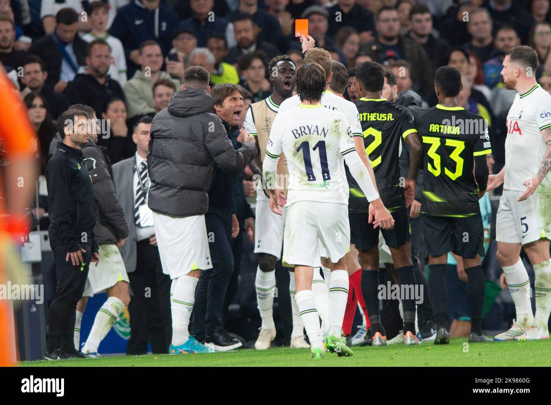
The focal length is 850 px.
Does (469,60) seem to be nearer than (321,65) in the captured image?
No

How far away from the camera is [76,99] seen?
11.0m

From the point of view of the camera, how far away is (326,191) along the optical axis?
630 cm

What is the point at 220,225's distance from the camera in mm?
8359

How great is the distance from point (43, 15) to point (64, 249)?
5898mm

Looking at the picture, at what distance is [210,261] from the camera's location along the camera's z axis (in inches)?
304

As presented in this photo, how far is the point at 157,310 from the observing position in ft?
30.2

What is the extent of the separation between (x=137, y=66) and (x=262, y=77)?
1.98 metres

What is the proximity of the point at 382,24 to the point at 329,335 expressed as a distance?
8231mm

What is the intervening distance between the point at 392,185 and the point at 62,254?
3068mm

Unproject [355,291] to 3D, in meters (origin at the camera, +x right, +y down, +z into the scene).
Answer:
(0.73, 0.81, 7.79)

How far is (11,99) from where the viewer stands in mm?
3814

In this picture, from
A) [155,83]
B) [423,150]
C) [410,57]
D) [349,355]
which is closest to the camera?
[349,355]

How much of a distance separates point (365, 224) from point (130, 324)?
3.37 m

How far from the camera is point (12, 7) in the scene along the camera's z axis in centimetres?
1237

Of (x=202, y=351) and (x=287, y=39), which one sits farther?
(x=287, y=39)

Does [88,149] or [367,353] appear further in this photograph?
[88,149]

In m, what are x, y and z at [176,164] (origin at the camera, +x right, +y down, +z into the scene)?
(-0.90, -0.35, 7.68)

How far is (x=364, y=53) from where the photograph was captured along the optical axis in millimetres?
12531

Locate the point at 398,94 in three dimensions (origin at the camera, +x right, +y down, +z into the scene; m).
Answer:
(1.54, -1.36, 10.66)

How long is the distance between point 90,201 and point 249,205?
2.12m

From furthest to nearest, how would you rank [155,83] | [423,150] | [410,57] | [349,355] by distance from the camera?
[410,57] > [155,83] > [423,150] > [349,355]

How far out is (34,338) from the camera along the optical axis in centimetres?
891
